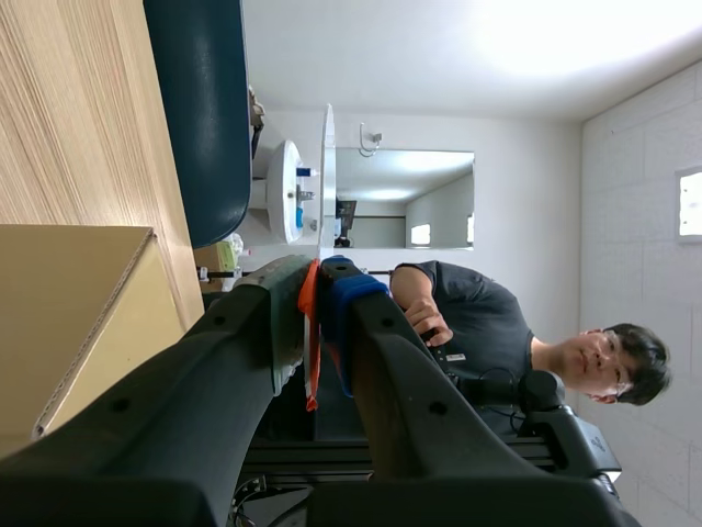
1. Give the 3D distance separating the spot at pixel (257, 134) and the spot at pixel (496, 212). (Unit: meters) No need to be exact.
1.5 m.
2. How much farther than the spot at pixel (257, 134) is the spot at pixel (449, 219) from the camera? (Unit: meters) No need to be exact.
0.5 m.
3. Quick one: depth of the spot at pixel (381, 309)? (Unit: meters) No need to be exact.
0.1 m.
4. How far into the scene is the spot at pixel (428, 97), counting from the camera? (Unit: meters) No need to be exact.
2.4 m.
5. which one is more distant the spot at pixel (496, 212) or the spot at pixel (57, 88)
The spot at pixel (496, 212).
